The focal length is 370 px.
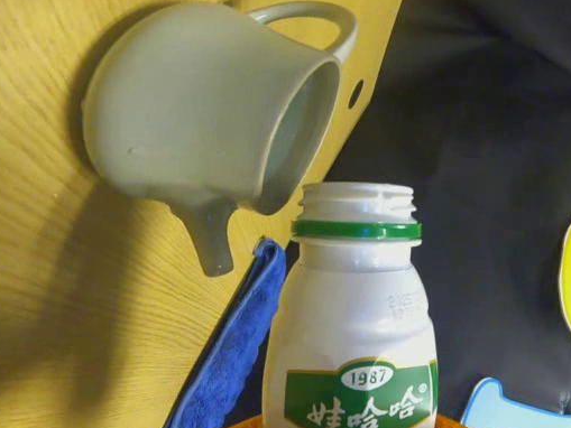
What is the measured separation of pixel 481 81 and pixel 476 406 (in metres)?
0.681

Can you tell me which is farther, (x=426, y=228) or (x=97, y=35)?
(x=426, y=228)

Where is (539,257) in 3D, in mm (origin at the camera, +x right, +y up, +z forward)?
(397, -65, 461)

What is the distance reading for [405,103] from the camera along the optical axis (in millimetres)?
645

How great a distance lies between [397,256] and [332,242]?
0.70 inches

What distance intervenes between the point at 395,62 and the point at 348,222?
27.38 inches

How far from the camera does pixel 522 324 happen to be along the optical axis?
16.23 inches

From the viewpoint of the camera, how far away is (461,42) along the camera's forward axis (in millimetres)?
595

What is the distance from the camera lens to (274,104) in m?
0.086

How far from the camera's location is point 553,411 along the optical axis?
335 millimetres

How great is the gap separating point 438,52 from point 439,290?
0.546m

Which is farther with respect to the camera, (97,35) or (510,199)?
(510,199)

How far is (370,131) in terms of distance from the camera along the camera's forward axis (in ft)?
2.052

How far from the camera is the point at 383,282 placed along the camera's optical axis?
87 mm

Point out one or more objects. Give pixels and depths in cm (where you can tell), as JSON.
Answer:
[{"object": "pale lidless teapot", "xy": [206, 117]}, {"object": "folded blue cloth", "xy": [224, 357]}, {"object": "white bottle", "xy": [353, 357], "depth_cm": 8.0}]

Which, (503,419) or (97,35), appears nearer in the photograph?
(97,35)

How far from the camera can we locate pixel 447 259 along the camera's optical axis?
1.577 feet

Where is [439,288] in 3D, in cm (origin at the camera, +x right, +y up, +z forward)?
(21.5, -11.6, 46.0)
